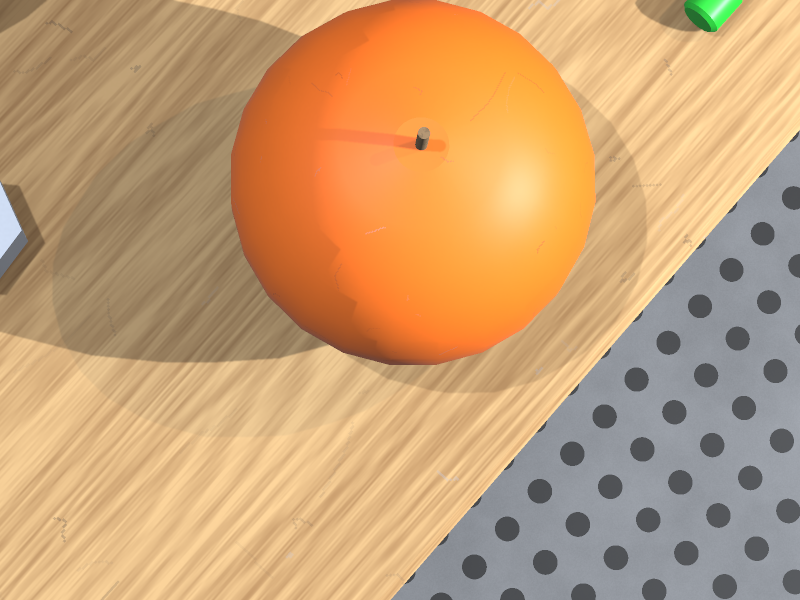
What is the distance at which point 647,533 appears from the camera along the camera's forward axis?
4.162ft

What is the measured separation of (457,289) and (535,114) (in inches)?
1.56

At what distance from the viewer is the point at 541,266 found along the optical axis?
499mm

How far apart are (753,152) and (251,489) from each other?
142 millimetres

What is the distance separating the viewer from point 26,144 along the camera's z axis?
55.6 centimetres

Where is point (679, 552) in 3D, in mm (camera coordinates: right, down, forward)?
(148, 134, 1268)

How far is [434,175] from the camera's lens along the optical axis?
19.08 inches

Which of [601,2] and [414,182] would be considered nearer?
[414,182]

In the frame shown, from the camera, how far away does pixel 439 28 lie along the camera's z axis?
49.8 cm

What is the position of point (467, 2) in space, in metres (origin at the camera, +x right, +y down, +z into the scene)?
(0.016, -0.070, 0.567)

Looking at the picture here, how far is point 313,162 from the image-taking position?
48.9 centimetres

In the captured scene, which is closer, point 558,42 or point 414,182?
point 414,182

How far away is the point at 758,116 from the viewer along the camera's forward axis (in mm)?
565

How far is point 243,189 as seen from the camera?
504 millimetres

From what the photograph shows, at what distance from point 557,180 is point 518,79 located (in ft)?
0.074

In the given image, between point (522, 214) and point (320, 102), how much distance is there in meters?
0.047

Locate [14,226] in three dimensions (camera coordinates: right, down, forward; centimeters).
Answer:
(-8.7, -1.7, 53.9)

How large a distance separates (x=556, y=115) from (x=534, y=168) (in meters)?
0.015

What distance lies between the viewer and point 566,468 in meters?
1.272

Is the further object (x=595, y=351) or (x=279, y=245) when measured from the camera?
(x=595, y=351)

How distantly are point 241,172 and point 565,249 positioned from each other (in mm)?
70
